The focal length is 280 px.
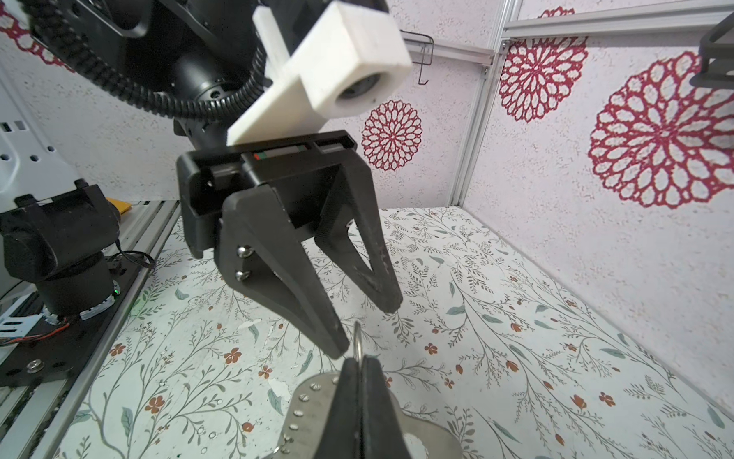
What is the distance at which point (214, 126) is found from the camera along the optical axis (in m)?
0.152

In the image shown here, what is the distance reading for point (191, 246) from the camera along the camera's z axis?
0.470 feet

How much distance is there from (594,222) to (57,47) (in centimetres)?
68.3

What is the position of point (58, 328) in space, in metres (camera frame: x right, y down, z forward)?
(-0.358, 0.107, 0.319)

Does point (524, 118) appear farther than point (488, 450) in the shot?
Yes

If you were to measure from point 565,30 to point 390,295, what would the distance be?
64.9cm

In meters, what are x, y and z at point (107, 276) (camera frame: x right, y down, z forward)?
(-0.330, 0.055, 0.348)

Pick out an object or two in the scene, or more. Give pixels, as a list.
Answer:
- thin wire ring (357, 336)

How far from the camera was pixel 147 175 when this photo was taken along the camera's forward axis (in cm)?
58.6

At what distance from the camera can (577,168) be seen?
1.765ft

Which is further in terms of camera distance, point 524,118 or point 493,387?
point 524,118

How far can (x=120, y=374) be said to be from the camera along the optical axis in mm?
298

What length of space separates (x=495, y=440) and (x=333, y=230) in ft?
0.918

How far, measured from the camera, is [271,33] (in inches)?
3.83

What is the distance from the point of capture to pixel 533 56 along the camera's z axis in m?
0.608

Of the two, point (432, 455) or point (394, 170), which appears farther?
point (394, 170)

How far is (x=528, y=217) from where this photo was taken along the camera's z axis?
0.641 m

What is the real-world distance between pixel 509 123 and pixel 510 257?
31.3 cm
